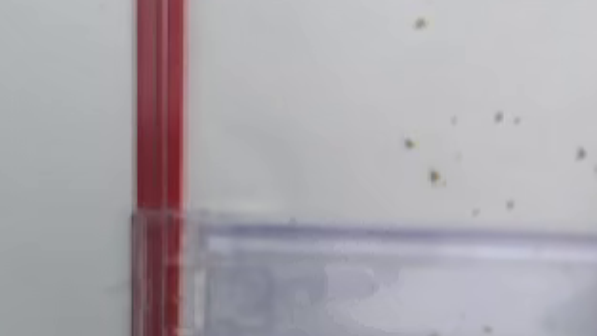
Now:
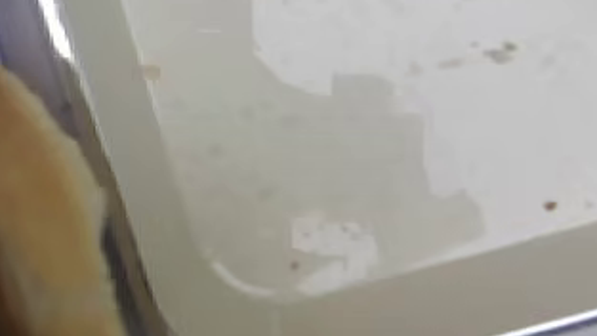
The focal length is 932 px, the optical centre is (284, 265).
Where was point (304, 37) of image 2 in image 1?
out of view
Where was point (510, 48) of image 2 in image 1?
out of view
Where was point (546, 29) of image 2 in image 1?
out of view
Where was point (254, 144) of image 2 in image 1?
out of view
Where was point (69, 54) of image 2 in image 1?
out of view
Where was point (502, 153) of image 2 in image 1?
out of view
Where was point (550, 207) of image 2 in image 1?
out of view
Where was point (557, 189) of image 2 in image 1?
out of view
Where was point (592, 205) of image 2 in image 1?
out of view
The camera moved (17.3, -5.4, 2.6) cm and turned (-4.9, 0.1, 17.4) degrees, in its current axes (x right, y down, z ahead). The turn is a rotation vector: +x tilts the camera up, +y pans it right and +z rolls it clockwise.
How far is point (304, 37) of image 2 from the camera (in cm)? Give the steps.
In image 1: out of view, so can't triangulate
Depth by eye ≈ 18.1 cm
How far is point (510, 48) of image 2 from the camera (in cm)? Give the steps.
In image 1: out of view, so can't triangulate
Depth by eye ≈ 18.5 cm
